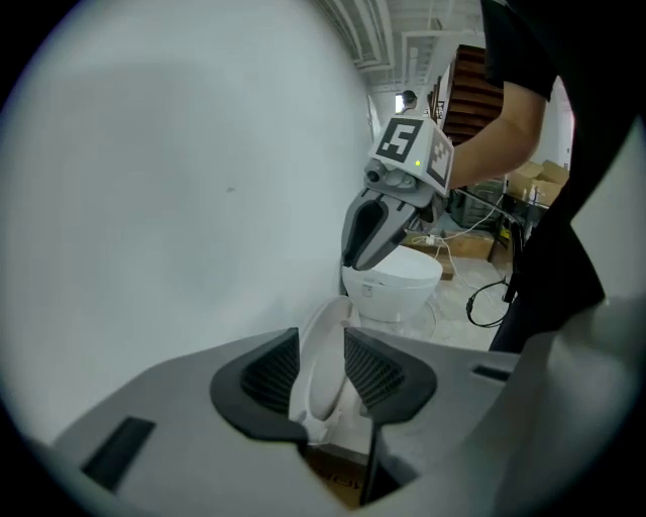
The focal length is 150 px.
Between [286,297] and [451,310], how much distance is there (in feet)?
4.319

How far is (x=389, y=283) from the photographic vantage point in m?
0.842

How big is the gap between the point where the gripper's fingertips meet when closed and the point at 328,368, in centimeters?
28.9

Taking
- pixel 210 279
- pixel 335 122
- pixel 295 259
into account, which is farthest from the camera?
pixel 335 122

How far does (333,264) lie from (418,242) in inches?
46.53

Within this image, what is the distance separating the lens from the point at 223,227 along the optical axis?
0.298 metres

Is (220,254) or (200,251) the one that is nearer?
(200,251)

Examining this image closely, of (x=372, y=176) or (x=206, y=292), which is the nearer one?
(x=372, y=176)

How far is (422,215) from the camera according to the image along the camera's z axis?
0.523 feet

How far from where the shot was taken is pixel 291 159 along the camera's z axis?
467 mm

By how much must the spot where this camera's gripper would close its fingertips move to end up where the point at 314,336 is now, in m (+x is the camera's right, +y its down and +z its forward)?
(-0.021, 0.081, 0.142)

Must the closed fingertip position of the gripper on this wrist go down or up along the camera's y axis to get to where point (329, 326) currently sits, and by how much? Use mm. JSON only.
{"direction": "down", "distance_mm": 85}

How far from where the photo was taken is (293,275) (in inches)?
21.85

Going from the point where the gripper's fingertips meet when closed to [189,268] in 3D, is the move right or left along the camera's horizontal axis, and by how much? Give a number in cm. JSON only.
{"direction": "left", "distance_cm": 26.2}

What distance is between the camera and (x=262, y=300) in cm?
42.8

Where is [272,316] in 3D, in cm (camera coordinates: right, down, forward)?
(-16.4, 18.4, 47.2)

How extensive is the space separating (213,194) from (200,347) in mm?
331

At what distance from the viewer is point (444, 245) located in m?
1.457

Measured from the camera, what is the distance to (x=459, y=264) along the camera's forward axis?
1415mm

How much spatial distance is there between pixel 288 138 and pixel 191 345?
64.7 cm

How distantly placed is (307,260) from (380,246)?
0.487 metres

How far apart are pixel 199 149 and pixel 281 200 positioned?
0.882 ft

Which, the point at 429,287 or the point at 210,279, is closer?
the point at 210,279

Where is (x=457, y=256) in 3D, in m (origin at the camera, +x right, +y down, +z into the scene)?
(1.677, -0.046, 1.523)

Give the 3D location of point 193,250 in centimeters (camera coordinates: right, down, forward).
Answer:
(-24.9, -1.9, 24.3)

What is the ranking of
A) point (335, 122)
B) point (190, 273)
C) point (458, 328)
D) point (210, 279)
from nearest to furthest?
point (190, 273) < point (210, 279) < point (335, 122) < point (458, 328)

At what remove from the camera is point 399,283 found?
0.817 meters
